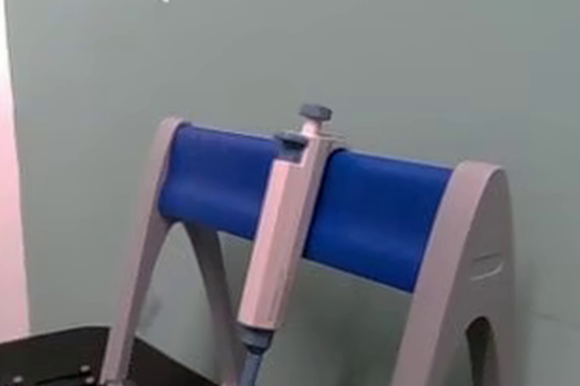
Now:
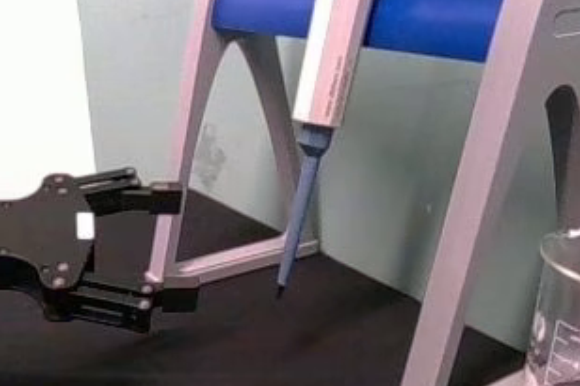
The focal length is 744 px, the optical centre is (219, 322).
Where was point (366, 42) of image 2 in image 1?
[305, 255]
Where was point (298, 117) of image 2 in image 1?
[243, 318]
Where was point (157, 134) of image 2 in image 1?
[93, 276]
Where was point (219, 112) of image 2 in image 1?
[156, 264]
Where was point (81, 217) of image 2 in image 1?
out of view
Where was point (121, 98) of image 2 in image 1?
[58, 237]
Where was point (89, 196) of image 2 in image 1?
out of view
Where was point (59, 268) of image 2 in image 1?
out of view
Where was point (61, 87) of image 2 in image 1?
out of view
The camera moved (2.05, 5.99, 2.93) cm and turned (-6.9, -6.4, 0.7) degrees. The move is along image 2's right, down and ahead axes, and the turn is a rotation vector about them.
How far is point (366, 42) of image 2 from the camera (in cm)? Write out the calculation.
Match in image 1: (305, 255)
Lens distortion: small
Corrected for the turn = (305, 255) rotated by (6.9, 6.4, -0.7) degrees = (392, 159)
Shift in y = 159 - 42 = 117 px
Pixels from centre = 159 - 322 = -163 px
Depth = (focal length × move down - pixels from centre × move ahead) / shift = (744 × 5.99 - (-163) × 2.93) / 117 = (4456.56 - (-477.59)) / 117 = 4934.15 / 117 = 42.2 cm
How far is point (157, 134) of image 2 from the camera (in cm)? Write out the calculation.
Match in image 1: (93, 276)
Lens distortion: small
Corrected for the turn = (93, 276) rotated by (6.9, 6.4, -0.7) degrees = (175, 187)
Shift in y = 187 - 134 = 53 px
Pixels from centre = 187 - 322 = -135 px
Depth = (focal length × move down - pixels from centre × move ahead) / shift = (744 × 5.99 - (-135) × 2.93) / 53 = (4456.56 - (-395.55)) / 53 = 4852.11 / 53 = 91.5 cm
